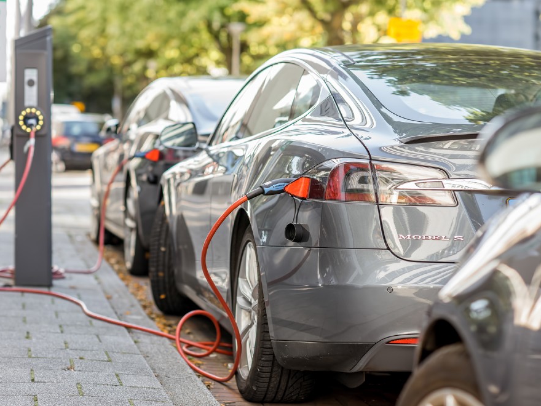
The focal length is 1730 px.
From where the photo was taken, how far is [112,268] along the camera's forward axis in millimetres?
15704

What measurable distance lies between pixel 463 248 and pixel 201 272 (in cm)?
329

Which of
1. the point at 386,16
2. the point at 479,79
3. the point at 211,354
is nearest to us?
the point at 479,79

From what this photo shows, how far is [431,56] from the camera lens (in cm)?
809

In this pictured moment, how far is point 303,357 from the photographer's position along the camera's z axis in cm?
674

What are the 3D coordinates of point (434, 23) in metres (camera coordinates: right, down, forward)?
(4.72, -5.16, 49.71)

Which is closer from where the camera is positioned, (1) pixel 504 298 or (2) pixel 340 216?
(1) pixel 504 298

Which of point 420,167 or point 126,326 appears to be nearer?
point 420,167

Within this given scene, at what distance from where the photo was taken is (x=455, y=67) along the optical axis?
25.4ft

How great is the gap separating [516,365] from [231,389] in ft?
16.8

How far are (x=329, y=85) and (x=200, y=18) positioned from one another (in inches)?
1984

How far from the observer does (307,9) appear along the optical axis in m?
46.0

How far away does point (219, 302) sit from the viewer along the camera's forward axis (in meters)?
8.76

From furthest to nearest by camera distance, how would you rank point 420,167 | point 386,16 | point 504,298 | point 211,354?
point 386,16, point 211,354, point 420,167, point 504,298

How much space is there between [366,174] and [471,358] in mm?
2611

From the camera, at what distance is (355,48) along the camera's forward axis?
28.2 feet

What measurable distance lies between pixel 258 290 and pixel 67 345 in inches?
80.2

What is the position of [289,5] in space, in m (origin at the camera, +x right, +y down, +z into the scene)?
(0.51, -5.25, 46.05)

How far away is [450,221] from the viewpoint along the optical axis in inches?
248

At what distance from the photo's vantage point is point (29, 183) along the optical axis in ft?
41.1

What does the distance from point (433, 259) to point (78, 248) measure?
453 inches

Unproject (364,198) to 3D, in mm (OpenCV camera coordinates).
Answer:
(347, -17, 6417)

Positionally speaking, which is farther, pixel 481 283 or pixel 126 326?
pixel 126 326
